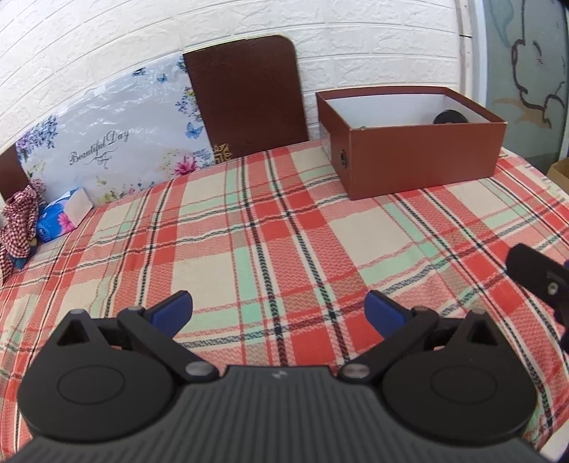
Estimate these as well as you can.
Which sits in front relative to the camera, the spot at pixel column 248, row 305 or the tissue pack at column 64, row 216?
spot at pixel column 248, row 305
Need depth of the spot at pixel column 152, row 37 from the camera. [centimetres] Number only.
37.3
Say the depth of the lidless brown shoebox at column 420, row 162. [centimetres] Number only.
31.5
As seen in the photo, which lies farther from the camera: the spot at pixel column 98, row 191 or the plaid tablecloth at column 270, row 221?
spot at pixel column 98, row 191
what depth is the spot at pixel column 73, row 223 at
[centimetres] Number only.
44.4
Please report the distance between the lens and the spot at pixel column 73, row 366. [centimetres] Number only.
4.9
